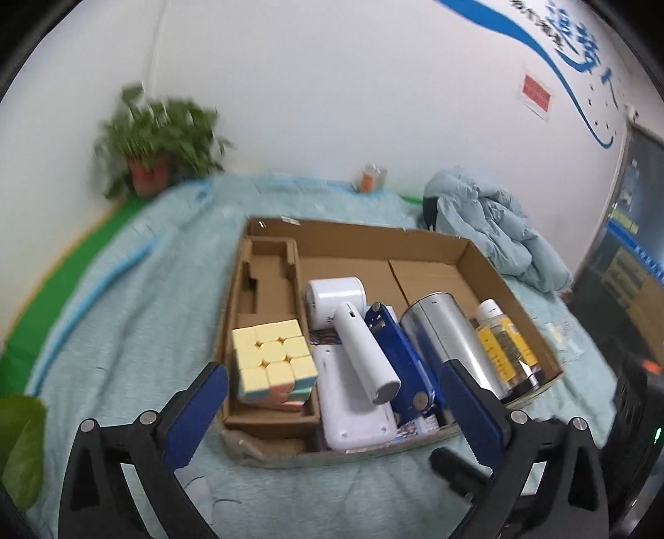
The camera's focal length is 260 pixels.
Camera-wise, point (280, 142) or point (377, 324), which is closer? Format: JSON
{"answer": "point (377, 324)"}
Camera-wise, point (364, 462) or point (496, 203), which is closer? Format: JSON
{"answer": "point (364, 462)"}
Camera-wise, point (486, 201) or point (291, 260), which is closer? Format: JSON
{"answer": "point (291, 260)"}
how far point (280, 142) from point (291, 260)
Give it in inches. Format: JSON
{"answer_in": 25.5}
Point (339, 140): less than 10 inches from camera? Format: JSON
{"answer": false}
